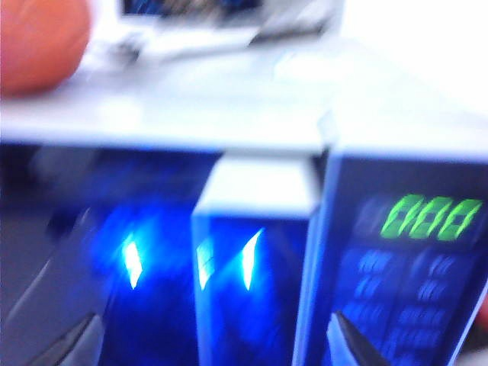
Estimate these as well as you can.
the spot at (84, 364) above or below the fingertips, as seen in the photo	below
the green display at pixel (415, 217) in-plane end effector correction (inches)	right: 2.8 and up: 0.0
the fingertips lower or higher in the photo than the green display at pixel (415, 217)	lower
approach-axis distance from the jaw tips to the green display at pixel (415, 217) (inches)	1.8
